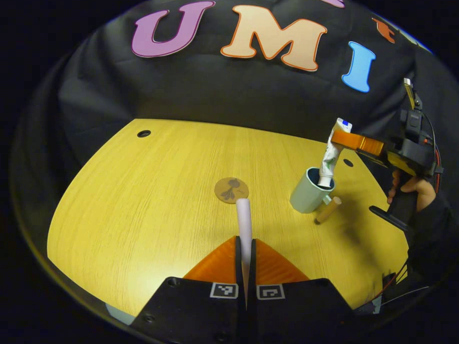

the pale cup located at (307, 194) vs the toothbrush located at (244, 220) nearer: toothbrush
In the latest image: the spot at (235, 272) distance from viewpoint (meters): 0.082
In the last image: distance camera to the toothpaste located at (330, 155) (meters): 0.267
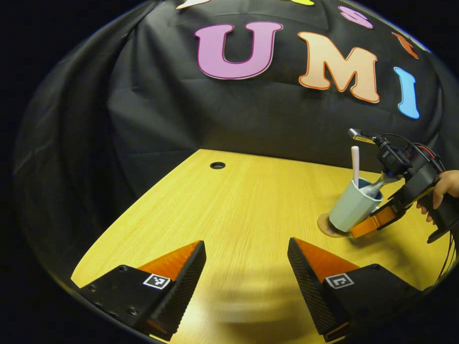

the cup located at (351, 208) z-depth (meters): 0.239
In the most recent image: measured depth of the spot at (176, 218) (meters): 0.340
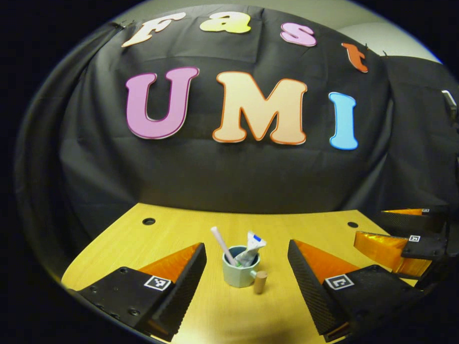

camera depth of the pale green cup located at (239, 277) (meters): 0.262
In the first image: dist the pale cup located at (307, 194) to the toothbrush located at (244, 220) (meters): 0.242
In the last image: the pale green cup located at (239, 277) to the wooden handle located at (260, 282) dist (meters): 0.049
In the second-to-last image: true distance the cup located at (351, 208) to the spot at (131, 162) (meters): 0.876
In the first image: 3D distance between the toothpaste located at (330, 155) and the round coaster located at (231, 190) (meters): 0.244
